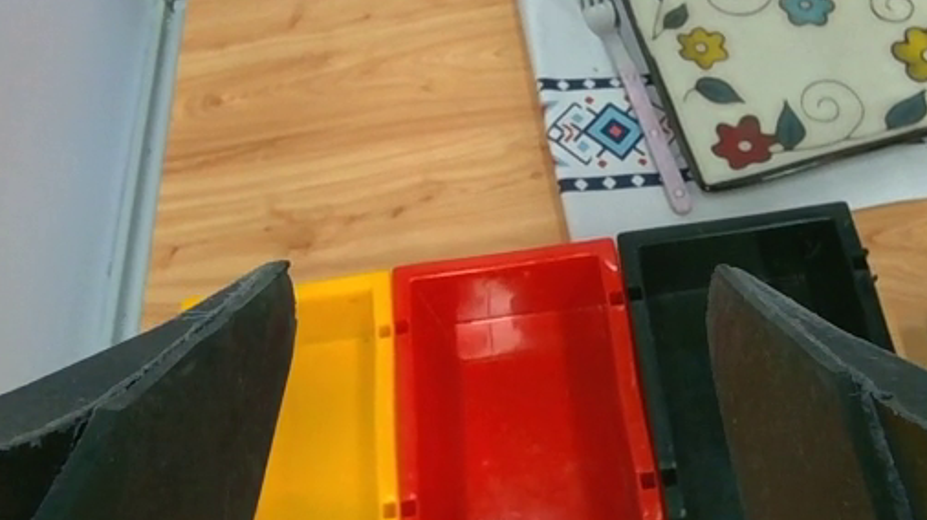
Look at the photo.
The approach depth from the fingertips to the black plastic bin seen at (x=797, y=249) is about 16 cm.
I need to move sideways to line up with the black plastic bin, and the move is 16 cm right.
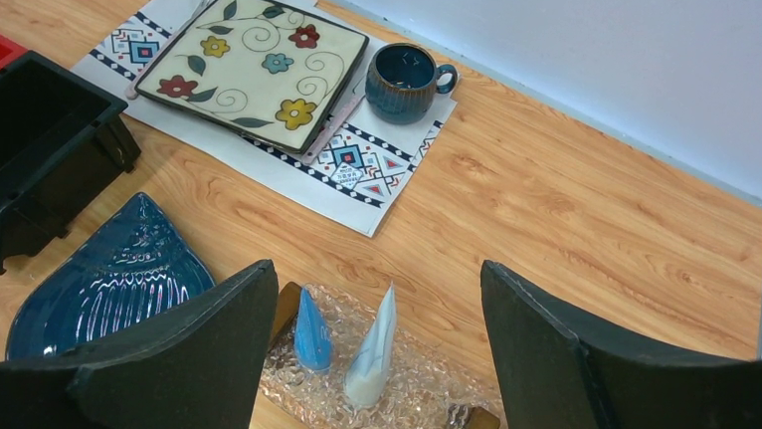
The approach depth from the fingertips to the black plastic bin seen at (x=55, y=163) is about 19 cm.
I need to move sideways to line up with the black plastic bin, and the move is 27 cm left.
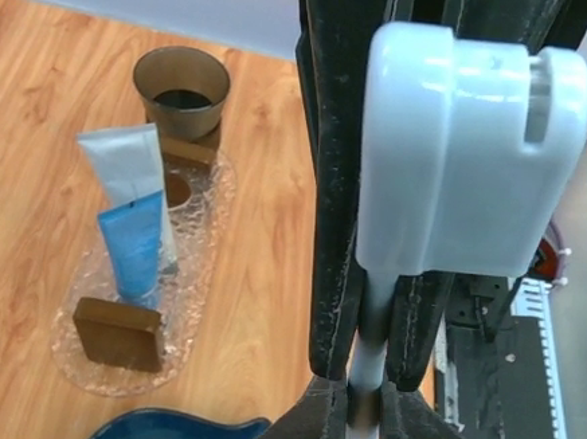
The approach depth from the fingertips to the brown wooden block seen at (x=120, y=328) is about 17 cm.
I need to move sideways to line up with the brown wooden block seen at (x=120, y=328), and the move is 18 cm left.
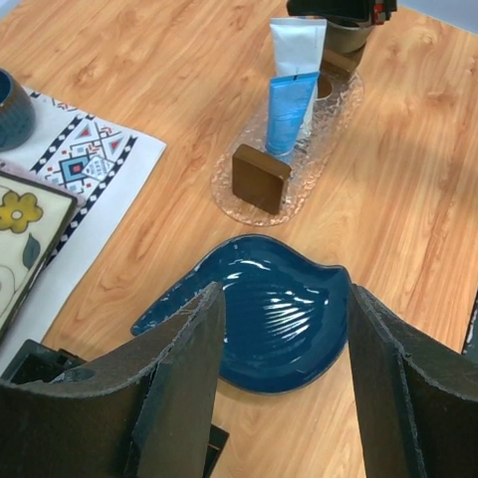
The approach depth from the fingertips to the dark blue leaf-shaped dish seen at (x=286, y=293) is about 15 cm.
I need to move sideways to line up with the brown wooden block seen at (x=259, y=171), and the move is 3 cm left.
